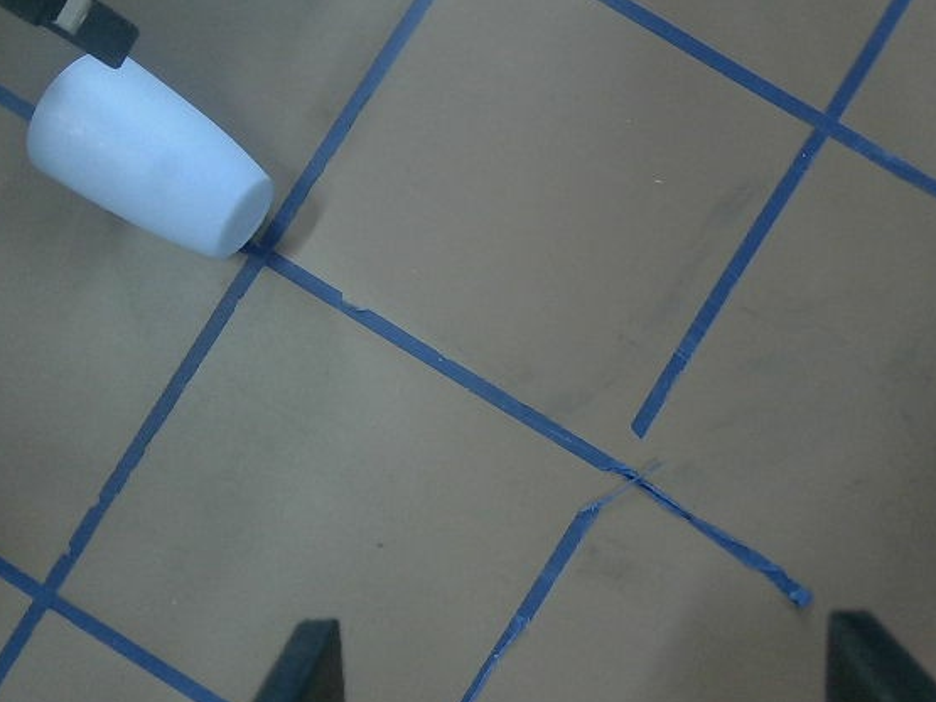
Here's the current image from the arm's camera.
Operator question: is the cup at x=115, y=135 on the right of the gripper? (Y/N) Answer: N.
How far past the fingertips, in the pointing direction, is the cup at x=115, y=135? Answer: 24.9 centimetres.
